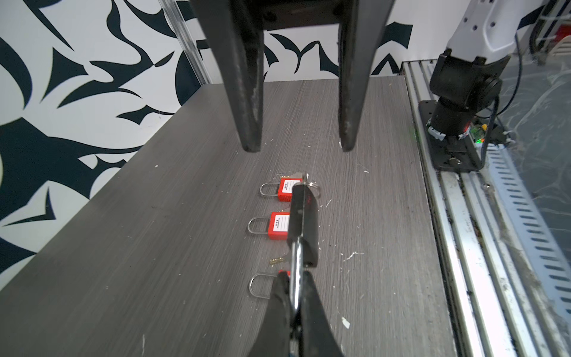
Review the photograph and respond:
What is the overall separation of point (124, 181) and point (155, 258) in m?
0.260

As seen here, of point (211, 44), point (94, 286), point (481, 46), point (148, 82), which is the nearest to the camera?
point (211, 44)

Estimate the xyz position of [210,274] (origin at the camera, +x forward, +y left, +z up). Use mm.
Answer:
(312, 129, -152)

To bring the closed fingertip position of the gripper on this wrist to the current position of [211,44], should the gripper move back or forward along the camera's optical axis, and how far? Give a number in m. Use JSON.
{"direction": "back", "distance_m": 0.018}

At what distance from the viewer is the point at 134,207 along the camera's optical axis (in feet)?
1.409

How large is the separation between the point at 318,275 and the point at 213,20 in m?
0.294

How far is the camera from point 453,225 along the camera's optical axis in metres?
0.302

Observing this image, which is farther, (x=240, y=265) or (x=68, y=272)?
(x=68, y=272)

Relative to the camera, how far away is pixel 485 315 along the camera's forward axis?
0.752 feet

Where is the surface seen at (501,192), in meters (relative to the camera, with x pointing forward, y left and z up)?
(0.312, -0.326, -0.033)

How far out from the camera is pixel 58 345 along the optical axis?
284 mm

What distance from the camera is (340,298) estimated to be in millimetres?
264

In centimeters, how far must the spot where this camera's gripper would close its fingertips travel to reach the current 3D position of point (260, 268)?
23.4

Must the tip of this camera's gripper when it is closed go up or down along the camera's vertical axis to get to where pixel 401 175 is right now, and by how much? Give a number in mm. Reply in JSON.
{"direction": "up", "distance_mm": 42}

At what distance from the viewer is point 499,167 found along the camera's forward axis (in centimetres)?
33.8

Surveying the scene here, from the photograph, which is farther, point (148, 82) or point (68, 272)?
point (148, 82)

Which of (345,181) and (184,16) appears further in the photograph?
(184,16)

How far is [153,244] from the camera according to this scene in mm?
362

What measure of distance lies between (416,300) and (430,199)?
165 millimetres

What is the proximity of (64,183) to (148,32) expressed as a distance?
0.458m

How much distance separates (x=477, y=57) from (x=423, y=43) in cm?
37.8

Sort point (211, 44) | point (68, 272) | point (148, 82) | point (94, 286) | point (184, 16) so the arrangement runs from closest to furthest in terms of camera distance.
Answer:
1. point (211, 44)
2. point (94, 286)
3. point (68, 272)
4. point (148, 82)
5. point (184, 16)

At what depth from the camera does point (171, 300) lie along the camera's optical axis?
298 millimetres

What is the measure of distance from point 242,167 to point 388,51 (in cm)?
55.2

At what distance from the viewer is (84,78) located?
472 millimetres

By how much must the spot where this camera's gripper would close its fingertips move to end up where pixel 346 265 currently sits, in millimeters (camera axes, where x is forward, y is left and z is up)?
(194, -77, -78)

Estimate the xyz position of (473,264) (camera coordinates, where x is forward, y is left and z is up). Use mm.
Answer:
(262, -237, -115)
